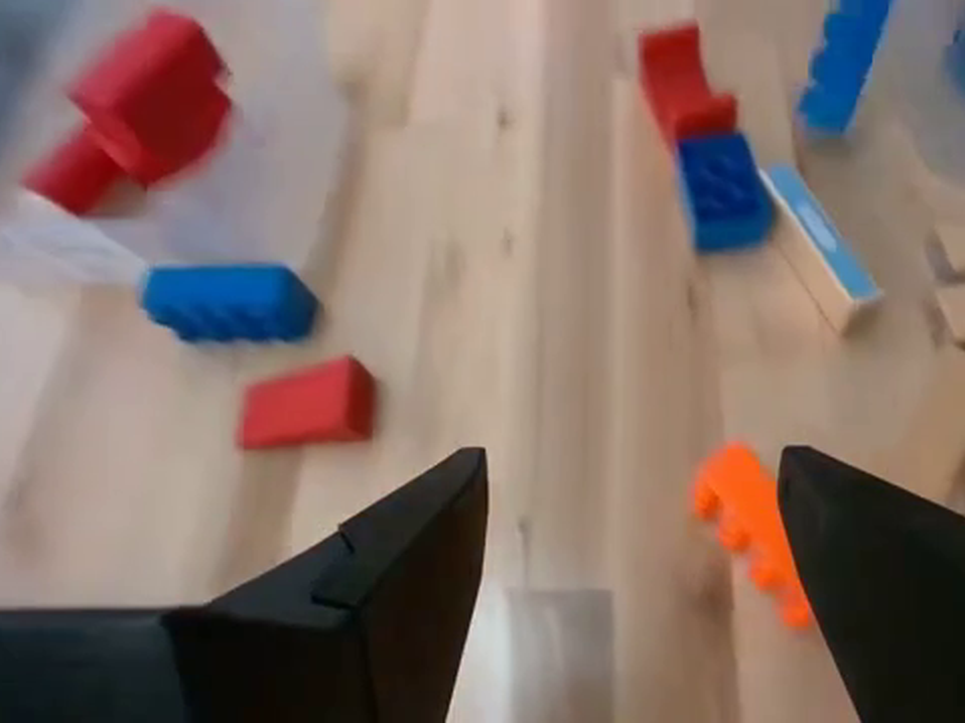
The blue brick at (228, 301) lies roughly 23.1 cm from the fingertips.
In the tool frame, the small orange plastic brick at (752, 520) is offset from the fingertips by 4.9 cm to the right, 6.6 cm down and 9.0 cm forward.
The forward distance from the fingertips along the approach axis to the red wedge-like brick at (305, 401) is 14.9 cm.
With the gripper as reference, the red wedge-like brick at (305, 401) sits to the left.
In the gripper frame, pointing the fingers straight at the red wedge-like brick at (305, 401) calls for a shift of 12.0 cm to the left and 4.9 cm down.
